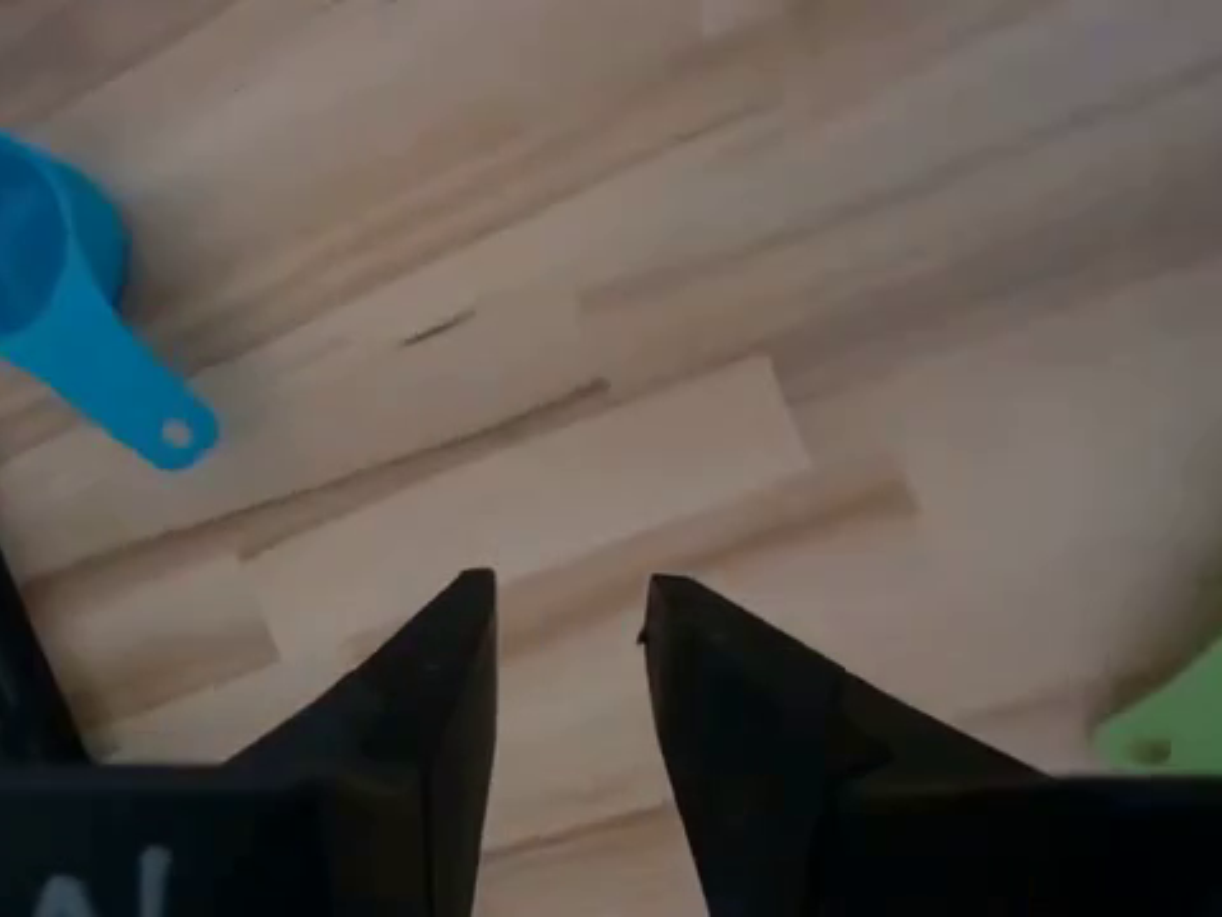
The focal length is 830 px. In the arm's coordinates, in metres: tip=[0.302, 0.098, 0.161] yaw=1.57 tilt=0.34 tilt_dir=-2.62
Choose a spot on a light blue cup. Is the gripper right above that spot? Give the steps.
Light blue cup: pixel (6, 243)
Where the gripper would land: (624, 494)
Offset right in the picture ≈ -0.230 m
Offset up in the picture ≈ 0.093 m
Picture right, in the arm's axes = (cos(yaw), sin(yaw)) = (cos(1.57), sin(1.57)) = (0.001, 1.000)
Picture up, in the arm's axes = (-sin(yaw), cos(yaw)) = (-1.000, 0.001)
Move = offset right × picture right + offset up × picture up = -0.230 × (0.001, 1.000) + 0.093 × (-1.000, 0.001) = (-0.093, -0.230) m
New position = tip + move = (0.302, 0.098) + (-0.093, -0.230) = (0.209, -0.132) m
Length of the move = √((-0.093)² + (-0.230)²) = 0.248 m
Lined up (within 0.02 m)? 0.248 ≥ 0.02, so no
